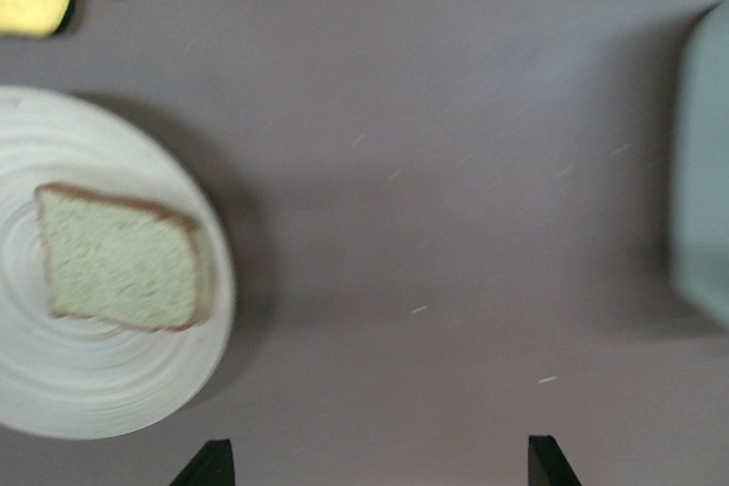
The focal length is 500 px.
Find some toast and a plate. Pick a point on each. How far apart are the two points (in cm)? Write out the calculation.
Toast: at (123, 273), depth ≈ 41.3 cm
Plate: at (75, 386), depth ≈ 46.5 cm
Difference in the image plane ≈ 13.1 cm
Depth difference = 46.5 - 41.3 = 5.2 cm
Total distance = √(difference in the image plane² + depth difference²) = √(13.1² + 5.2²) = 14.1 cm
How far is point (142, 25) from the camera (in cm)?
39.7
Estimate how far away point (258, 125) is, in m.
0.42
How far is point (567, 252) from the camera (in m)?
0.44
